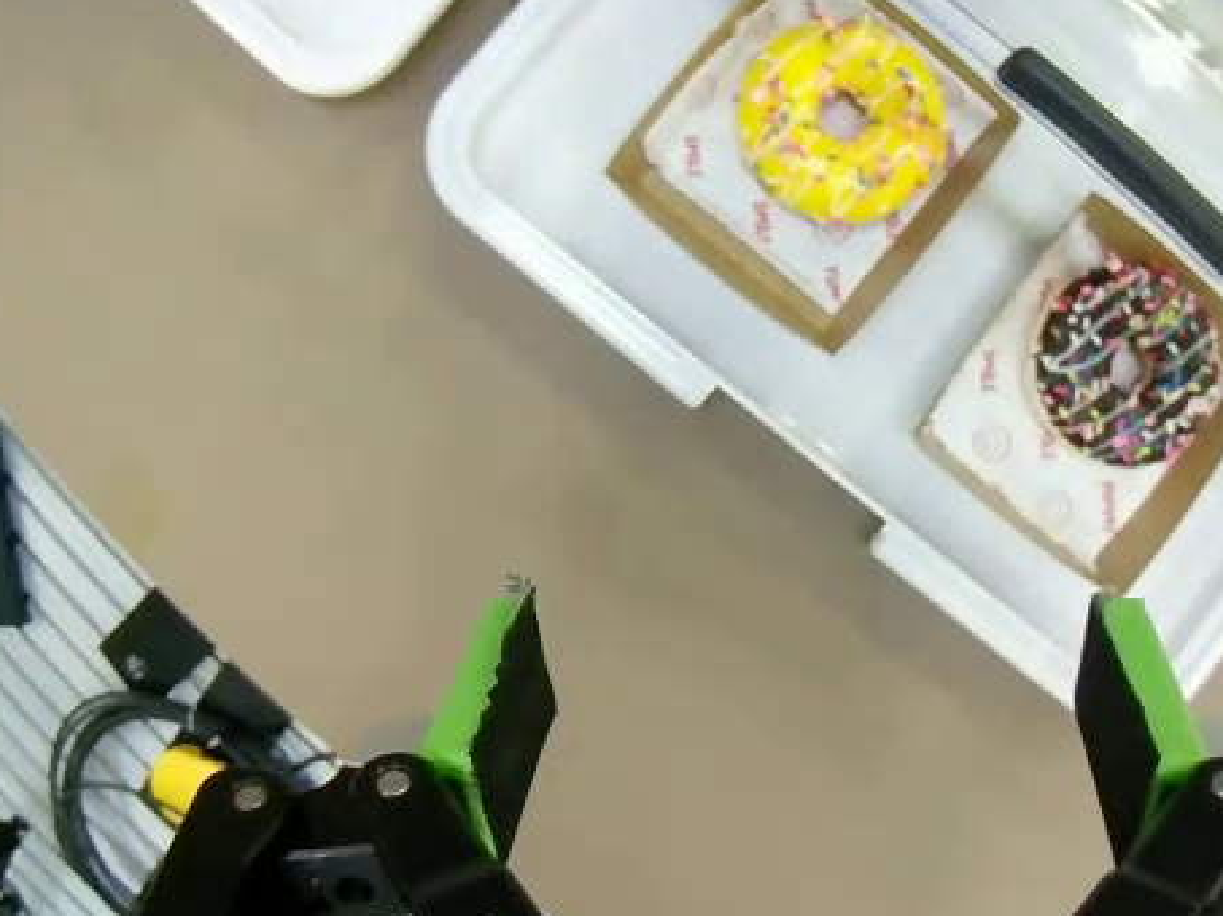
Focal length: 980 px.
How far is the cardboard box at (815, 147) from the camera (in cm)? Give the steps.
Real size ≈ 13.6 cm
Endpoints: (698, 51), (931, 242)
Apparent size = √((931 - 698)² + (242 - 51)²) = 301 px
Depth = focal length × real size / apparent size = 980 × 13.6 / 301 = 44.3 cm
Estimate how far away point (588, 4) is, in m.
0.43
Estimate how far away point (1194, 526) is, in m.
0.44
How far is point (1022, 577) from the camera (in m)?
0.45
